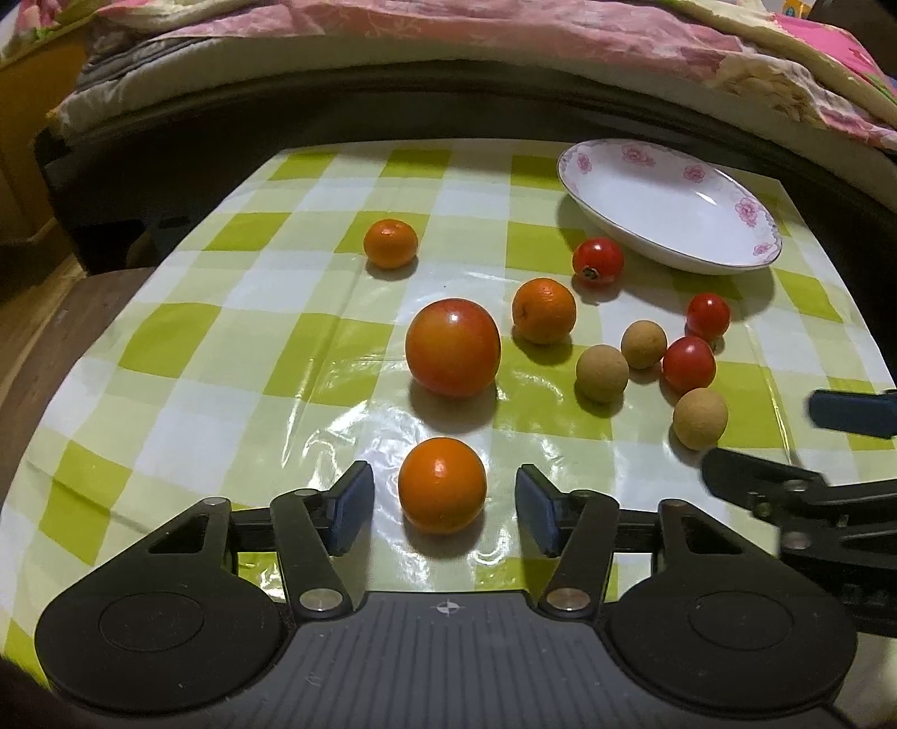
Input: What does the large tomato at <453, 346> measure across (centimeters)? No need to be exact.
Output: 4cm
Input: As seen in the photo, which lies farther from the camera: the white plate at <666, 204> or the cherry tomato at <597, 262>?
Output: the white plate
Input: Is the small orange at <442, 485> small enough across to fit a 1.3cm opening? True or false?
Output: false
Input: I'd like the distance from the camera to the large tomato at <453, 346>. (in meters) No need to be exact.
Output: 0.17m
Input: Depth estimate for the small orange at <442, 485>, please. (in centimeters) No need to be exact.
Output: 14cm
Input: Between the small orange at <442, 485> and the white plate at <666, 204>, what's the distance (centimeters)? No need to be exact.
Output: 31cm
